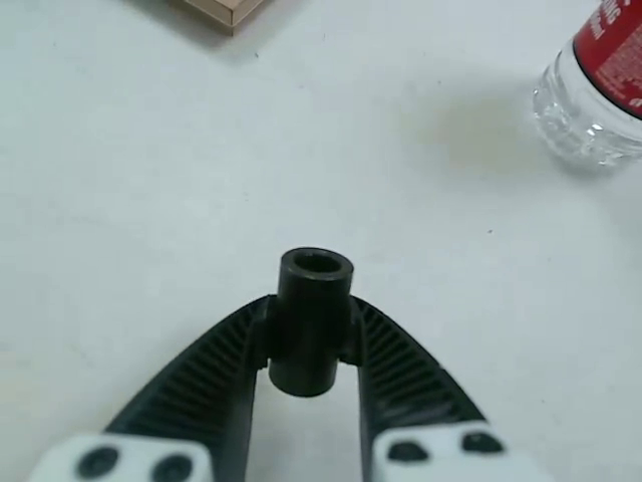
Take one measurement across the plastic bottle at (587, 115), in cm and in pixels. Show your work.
Real size ≈ 7.3 cm
Opposite edges: (587, 20), (587, 169)
Apparent size = 169 - 20 = 149 px
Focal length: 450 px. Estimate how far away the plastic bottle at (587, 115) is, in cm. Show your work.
Depth = focal length × real size / apparent size = 450 × 7.3 / 149 = 22.0 cm
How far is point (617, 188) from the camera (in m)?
0.241
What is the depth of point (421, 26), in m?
0.262
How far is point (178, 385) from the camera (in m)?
0.093
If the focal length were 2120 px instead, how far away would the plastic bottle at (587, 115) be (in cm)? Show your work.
Depth = focal length × real size / apparent size = 2120 × 7.3 / 149 = 103.9 cm
